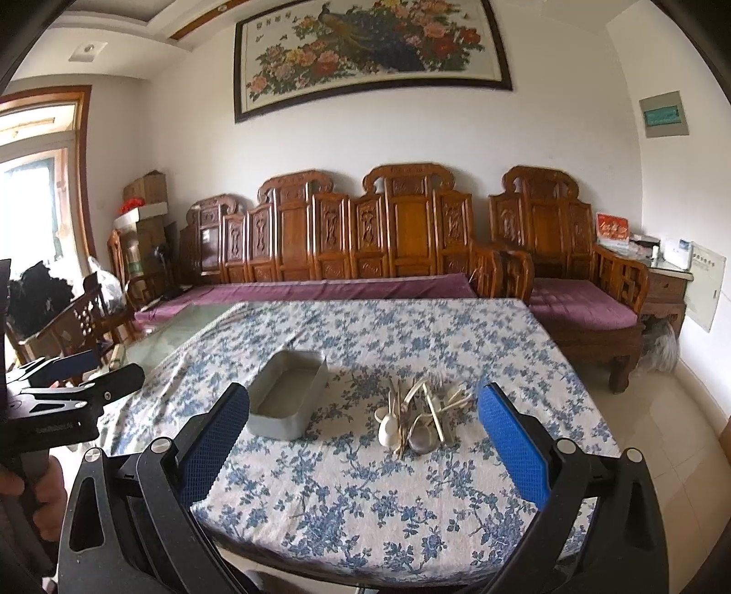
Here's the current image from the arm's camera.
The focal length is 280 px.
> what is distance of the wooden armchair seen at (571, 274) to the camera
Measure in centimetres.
132.2 centimetres
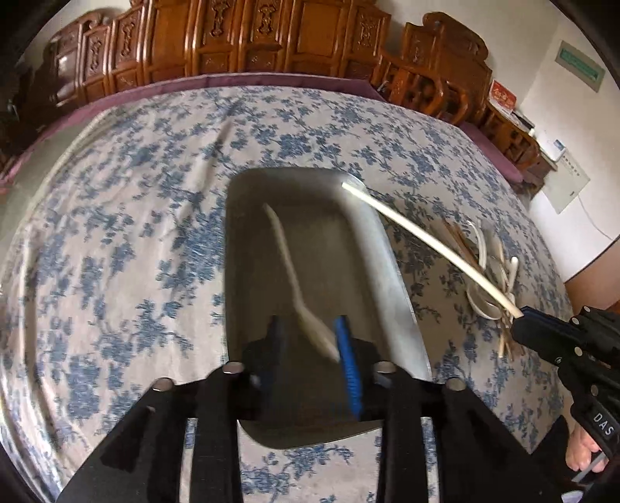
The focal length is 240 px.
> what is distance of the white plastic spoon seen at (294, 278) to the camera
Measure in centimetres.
20.5 centimetres
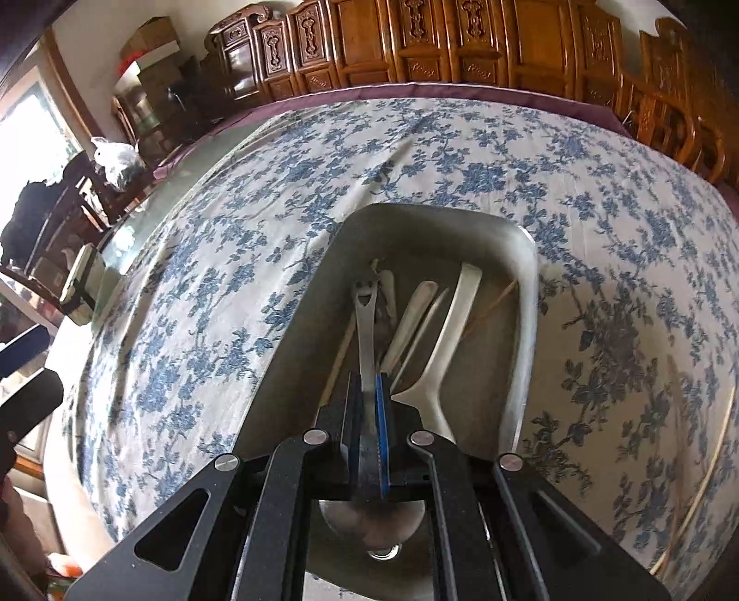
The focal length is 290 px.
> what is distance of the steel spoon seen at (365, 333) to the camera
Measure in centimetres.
15.6 centimetres
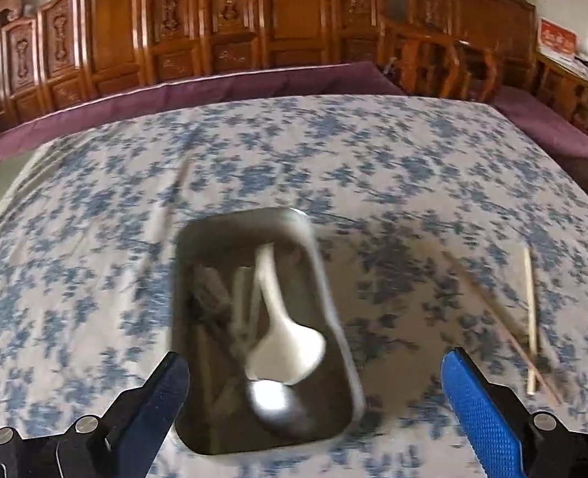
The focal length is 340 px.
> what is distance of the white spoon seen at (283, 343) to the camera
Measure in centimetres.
24.0 centimetres
